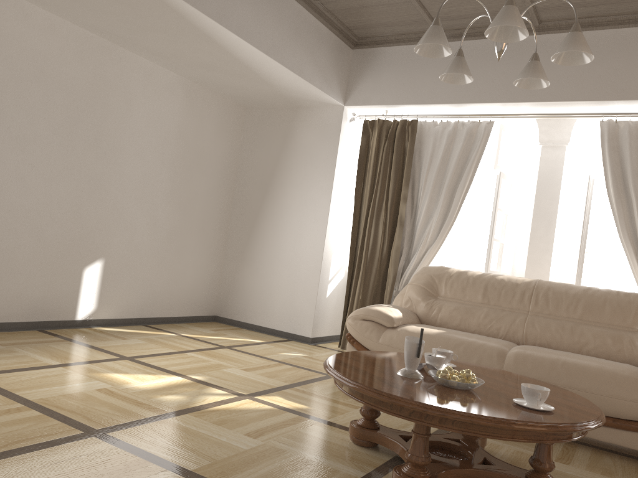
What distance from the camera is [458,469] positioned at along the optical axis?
2.19m

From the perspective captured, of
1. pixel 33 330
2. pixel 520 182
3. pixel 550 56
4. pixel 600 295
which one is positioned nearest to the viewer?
pixel 600 295

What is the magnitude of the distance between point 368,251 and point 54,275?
265 centimetres

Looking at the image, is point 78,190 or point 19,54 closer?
point 19,54

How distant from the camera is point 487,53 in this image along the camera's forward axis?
4647 mm

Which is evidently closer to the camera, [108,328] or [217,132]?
[108,328]

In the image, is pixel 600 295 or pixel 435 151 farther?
pixel 435 151

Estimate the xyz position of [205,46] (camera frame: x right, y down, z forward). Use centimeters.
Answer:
(-86, -147, 422)

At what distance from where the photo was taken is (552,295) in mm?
3699

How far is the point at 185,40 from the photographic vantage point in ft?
13.6

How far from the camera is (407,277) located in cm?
501

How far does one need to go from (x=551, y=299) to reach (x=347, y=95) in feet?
8.92

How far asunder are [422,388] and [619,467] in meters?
1.40

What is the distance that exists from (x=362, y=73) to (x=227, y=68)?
1.33m

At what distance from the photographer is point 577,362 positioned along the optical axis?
306cm

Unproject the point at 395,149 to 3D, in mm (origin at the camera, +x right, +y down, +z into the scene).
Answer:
(710, -831, 5099)

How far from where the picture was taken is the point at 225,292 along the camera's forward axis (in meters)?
5.81

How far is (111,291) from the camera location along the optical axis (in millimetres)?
4682

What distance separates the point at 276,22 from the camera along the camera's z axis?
4.27 metres

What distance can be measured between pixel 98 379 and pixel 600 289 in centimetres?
318

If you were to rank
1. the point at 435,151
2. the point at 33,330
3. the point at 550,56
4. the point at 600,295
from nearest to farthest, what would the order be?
the point at 600,295 < the point at 33,330 < the point at 550,56 < the point at 435,151

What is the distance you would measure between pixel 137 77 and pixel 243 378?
275cm

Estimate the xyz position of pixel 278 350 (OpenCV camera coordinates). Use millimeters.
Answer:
(-344, 944, 4663)
